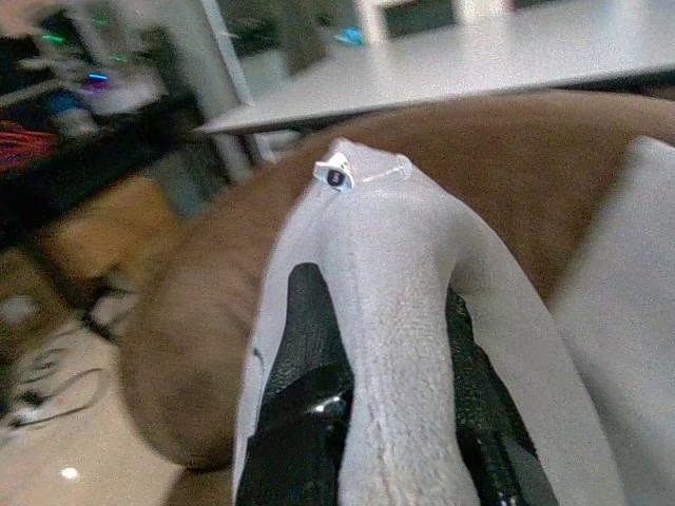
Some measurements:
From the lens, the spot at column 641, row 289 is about 30.6cm away.
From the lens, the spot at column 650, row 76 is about 50.1cm away.
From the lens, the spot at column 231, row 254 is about 59.3cm away.
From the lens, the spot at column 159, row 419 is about 54.2cm away.
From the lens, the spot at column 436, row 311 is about 6.3cm away.
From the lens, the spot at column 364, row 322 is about 6.2cm away.
